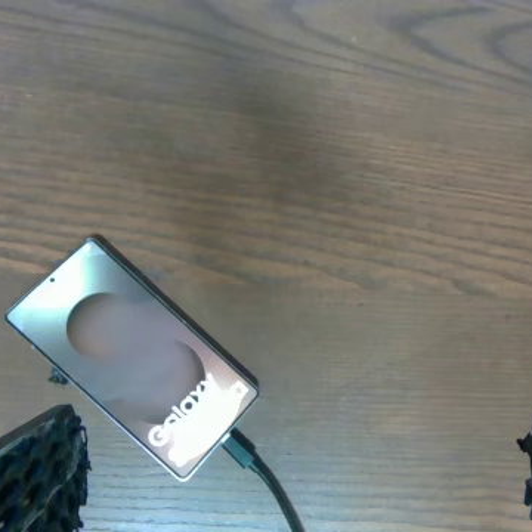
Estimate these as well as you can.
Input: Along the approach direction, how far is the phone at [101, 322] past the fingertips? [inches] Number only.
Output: 8.2
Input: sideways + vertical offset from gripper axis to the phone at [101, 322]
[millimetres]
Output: left by 150 and down by 107
